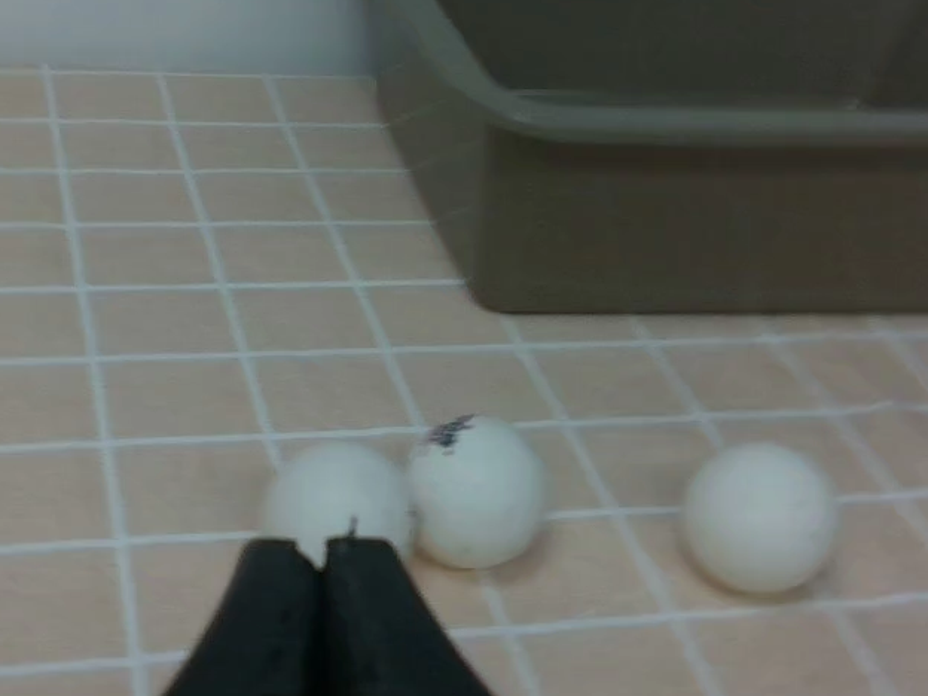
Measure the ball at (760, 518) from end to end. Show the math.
True size ≈ 4.0 cm
Edges: (686, 494), (833, 543)
Size in pixels = √((833 − 686)² + (543 − 494)²) = 155 px
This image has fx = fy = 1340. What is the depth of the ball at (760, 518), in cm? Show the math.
Distance = focal length × true size ÷ size in pixels = 1340 × 4.0 ÷ 155 = 34.6 cm
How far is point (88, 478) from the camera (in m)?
0.37
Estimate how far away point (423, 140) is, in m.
0.49
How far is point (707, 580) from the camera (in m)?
0.37
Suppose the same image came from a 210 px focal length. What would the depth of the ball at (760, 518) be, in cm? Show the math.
Distance = focal length × true size ÷ size in pixels = 210 × 4.0 ÷ 155 = 5.4 cm
